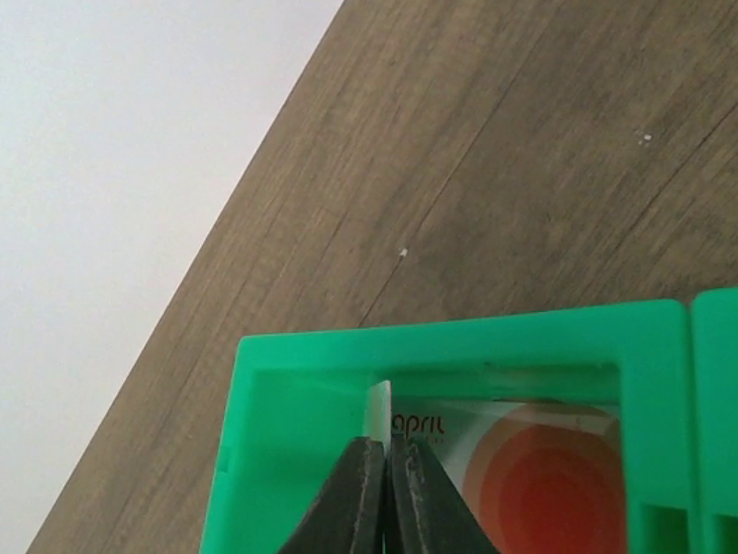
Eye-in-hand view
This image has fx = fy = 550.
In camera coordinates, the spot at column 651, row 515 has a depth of 7.9 cm.
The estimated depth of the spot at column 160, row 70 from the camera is 30.9 cm.
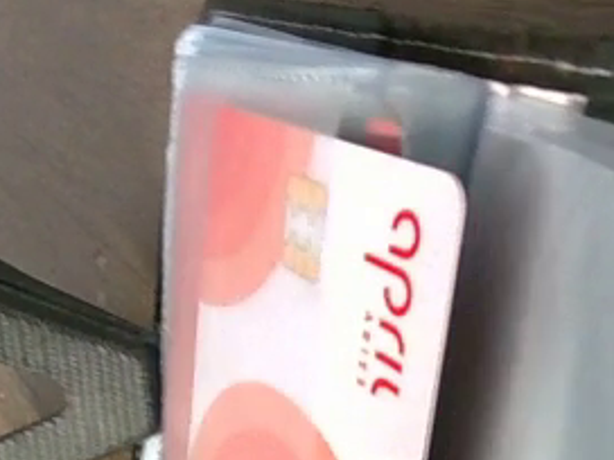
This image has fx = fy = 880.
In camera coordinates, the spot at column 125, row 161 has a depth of 19.9 cm.
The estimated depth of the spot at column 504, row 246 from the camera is 9.8 cm.
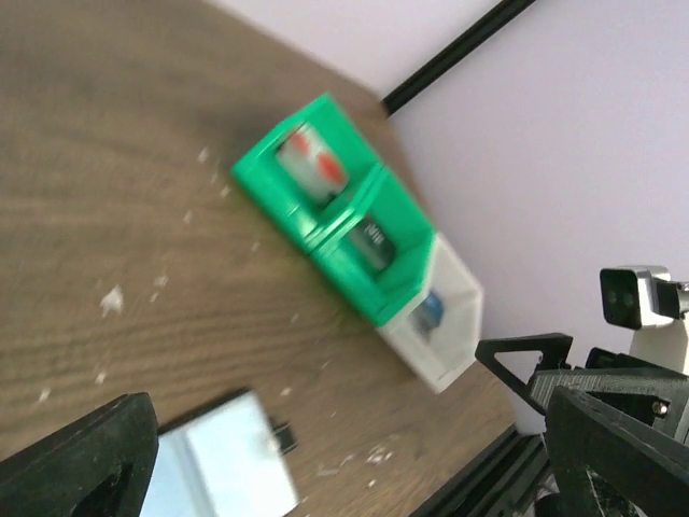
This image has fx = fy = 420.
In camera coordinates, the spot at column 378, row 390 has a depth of 48.5 cm.
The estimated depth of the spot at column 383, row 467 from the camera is 43.7 cm.
